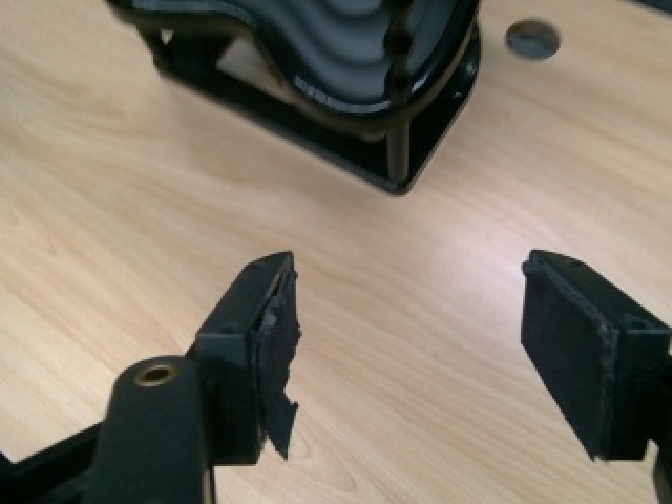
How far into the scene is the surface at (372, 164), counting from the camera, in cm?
approx. 36.4 centimetres
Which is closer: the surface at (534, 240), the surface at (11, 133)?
the surface at (534, 240)
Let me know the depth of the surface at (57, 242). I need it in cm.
approx. 39.0 centimetres
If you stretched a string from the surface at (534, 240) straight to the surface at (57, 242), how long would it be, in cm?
approx. 38.1 centimetres
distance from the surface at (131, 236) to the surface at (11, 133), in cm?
approx. 16.9 centimetres
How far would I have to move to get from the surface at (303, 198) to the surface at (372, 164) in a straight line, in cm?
approx. 6.2 centimetres
